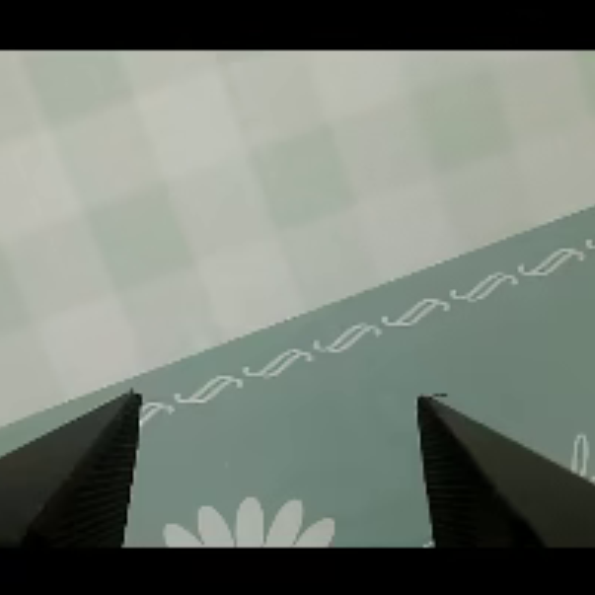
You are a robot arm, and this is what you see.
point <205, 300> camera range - 13 inches
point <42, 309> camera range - 13 inches
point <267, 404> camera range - 13 inches
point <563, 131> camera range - 13 inches
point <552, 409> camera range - 14 inches
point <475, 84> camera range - 13 inches
